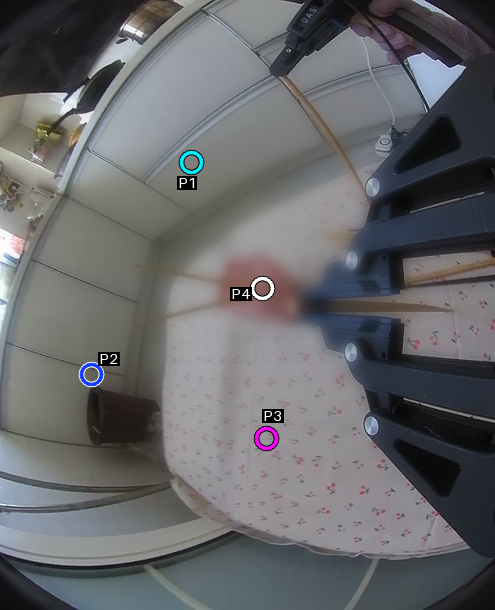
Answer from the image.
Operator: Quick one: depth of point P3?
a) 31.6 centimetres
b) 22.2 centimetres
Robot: a
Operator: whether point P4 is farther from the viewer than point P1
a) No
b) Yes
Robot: a
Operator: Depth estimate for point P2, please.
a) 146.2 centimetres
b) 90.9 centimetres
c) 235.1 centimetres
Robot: b
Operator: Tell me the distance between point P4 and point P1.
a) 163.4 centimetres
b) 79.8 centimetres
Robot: b
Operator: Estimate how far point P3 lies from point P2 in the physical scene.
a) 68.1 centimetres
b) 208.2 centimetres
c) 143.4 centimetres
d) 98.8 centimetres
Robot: d
